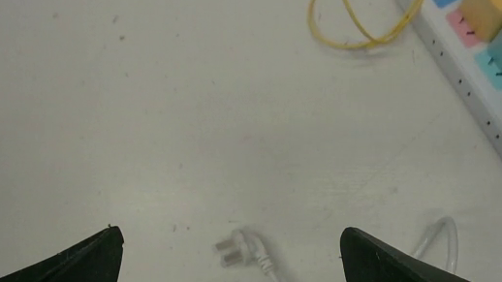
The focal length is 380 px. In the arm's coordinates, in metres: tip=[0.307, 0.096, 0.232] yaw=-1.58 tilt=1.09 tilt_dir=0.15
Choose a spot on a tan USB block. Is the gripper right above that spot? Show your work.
Tan USB block: at (488, 5)
Going straight down, the gripper lands at: (303, 252)
Gap right in the image: about 0.150 m
Gap up in the image: about 0.174 m
Image right, in the arm's axes = (cos(yaw), sin(yaw)) = (cos(-1.58), sin(-1.58)) = (-0.009, -1.000)
Image up, in the arm's axes = (-sin(yaw), cos(yaw)) = (1.000, -0.009)
Move = gap right * image right + gap up * image up = 0.150 * (-0.009, -1.000) + 0.174 * (1.000, -0.009) = (0.173, -0.152) m
Target = tip + move = (0.307, 0.096) + (0.173, -0.152) = (0.480, -0.056) m
Distance to move = sqrt(0.173^2 + (-0.152)^2) = 0.230 m
Lined up (within 0.02 m)? 0.230 >= 0.02, so no
